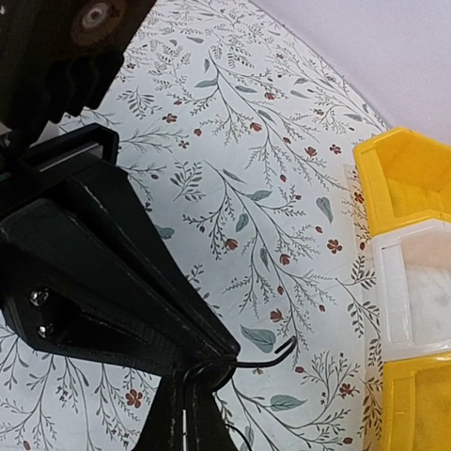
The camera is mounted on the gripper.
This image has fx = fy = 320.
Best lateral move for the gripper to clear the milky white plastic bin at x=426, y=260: left.
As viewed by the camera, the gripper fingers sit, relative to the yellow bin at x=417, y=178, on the left.
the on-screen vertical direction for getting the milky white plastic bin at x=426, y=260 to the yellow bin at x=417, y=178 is up
